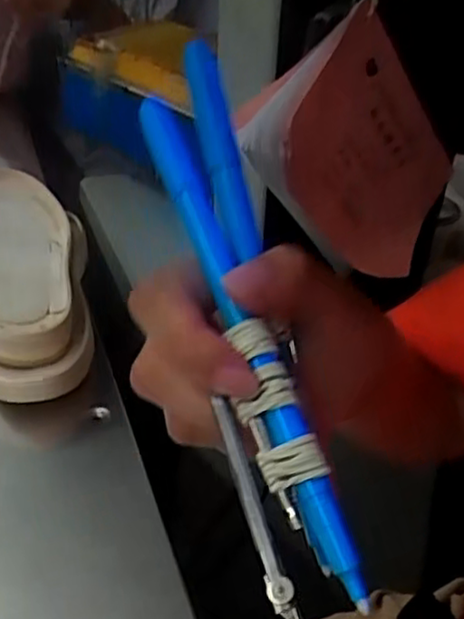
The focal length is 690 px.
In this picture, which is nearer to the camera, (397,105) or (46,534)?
(46,534)

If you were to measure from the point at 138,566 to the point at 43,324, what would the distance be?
0.676 ft

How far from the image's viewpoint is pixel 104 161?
118.9cm

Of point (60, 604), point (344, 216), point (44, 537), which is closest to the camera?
point (60, 604)

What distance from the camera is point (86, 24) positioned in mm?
1114

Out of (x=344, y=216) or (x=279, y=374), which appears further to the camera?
(x=344, y=216)

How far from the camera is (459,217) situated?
94.1cm

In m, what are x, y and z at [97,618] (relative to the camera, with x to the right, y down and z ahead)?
(-0.077, 0.176, 0.384)

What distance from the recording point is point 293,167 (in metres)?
0.460

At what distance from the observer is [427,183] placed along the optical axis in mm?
562

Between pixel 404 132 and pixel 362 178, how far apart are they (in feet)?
0.176

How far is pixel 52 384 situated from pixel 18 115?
2.268 feet

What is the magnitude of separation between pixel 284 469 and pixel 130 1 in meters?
1.172

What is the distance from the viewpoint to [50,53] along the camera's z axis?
1.054 metres

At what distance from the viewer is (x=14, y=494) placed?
47.5cm

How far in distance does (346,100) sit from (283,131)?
57 millimetres

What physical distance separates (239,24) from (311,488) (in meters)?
0.482

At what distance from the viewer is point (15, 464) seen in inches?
19.49

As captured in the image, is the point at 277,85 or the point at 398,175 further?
the point at 398,175

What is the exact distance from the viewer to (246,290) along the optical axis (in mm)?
196

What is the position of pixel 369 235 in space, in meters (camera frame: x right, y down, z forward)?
(0.107, -0.057, 0.539)

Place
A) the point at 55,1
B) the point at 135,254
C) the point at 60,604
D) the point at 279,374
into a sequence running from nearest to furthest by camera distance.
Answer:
1. the point at 279,374
2. the point at 60,604
3. the point at 135,254
4. the point at 55,1

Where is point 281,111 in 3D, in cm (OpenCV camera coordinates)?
(3.2, -12.4, 44.8)
